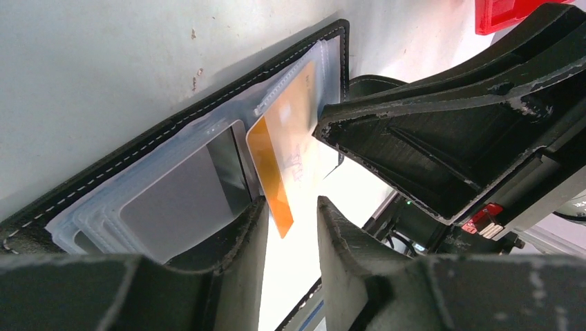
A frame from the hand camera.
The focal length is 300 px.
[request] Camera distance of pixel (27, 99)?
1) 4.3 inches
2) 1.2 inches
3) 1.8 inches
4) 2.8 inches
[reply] 4)
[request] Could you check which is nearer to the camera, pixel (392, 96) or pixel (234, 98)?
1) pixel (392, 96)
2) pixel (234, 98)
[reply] 2)
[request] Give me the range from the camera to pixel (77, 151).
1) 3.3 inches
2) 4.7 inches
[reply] 1)
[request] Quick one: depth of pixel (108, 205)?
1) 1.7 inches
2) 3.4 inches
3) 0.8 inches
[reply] 2)
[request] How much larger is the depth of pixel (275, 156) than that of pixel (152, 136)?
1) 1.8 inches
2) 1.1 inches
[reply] 1)
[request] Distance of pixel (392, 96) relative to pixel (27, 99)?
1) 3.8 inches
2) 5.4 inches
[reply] 2)
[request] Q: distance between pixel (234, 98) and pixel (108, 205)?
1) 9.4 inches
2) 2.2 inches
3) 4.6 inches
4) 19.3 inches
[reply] 2)
